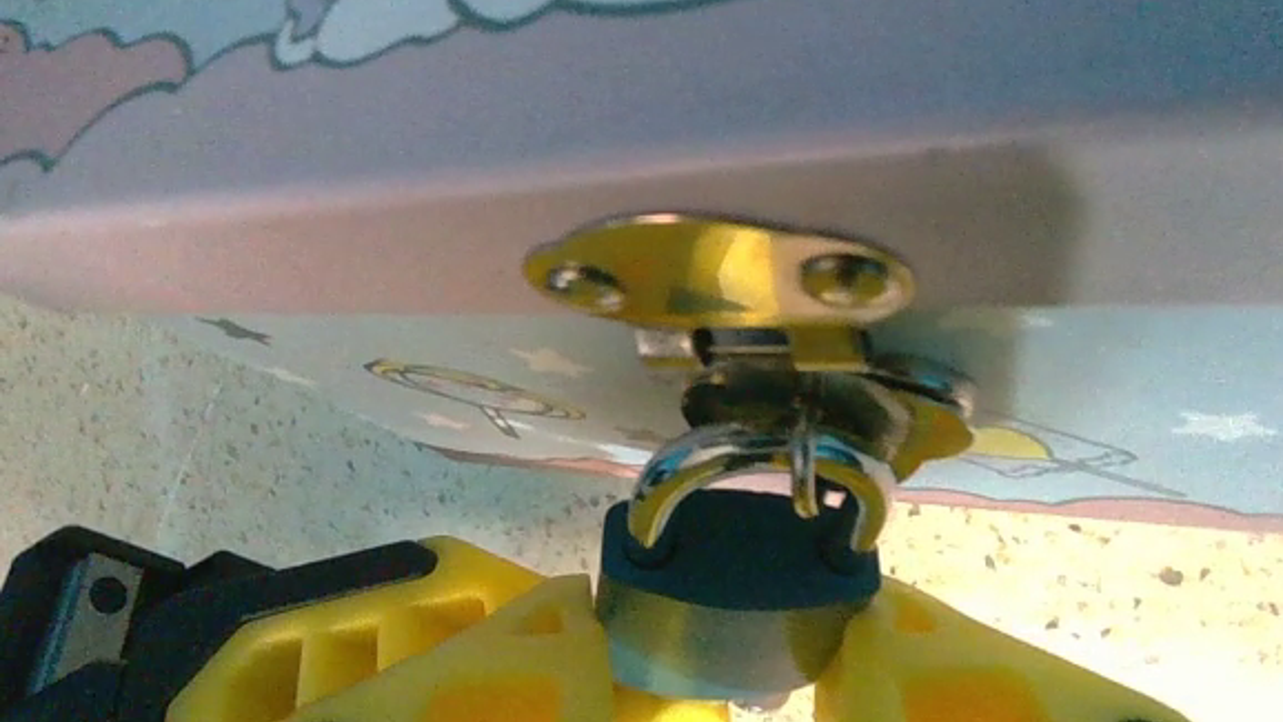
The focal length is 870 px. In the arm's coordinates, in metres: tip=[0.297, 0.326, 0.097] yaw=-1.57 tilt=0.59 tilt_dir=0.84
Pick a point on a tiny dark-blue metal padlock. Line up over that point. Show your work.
Tiny dark-blue metal padlock: pixel (733, 578)
Where the gripper would land: (920, 453)
Gap right in the image: about 0.008 m (as if seen from straight overhead; perspective puts the point's pixel left of the landing spot)
Gap up in the image: about 0.012 m (as if seen from straight overhead; perspective puts the point's pixel below the landing spot)
Image right, in the arm's axes = (cos(yaw), sin(yaw)) = (cos(-1.57), sin(-1.57)) = (0.001, -1.000)
Image up, in the arm's axes = (-sin(yaw), cos(yaw)) = (1.000, 0.001)
Move = gap right * image right + gap up * image up = 0.008 * (0.001, -1.000) + 0.012 * (1.000, 0.001) = (0.012, -0.008) m
Goal = tip + move = (0.297, 0.326) + (0.012, -0.008) = (0.309, 0.318) m
Length of the move = sqrt(0.012^2 + (-0.008)^2) = 0.014 m
Lined up already (within 0.02 m)? 0.014 < 0.02, so yes
